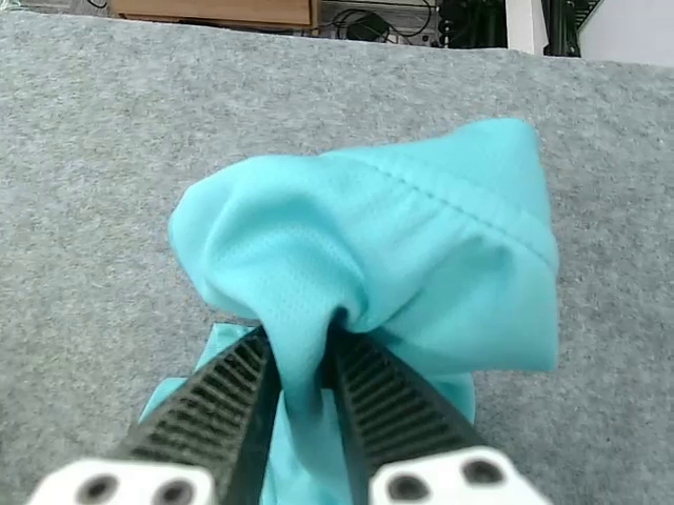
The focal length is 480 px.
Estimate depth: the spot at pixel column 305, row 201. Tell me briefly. In camera coordinates, the spot at pixel column 305, row 201 has a depth of 12.0 centimeters.
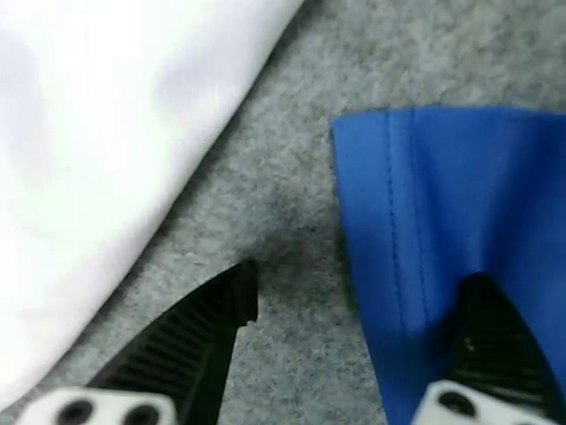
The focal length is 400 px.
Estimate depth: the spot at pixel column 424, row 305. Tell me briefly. In camera coordinates, the spot at pixel column 424, row 305 has a depth of 11.0 centimeters.
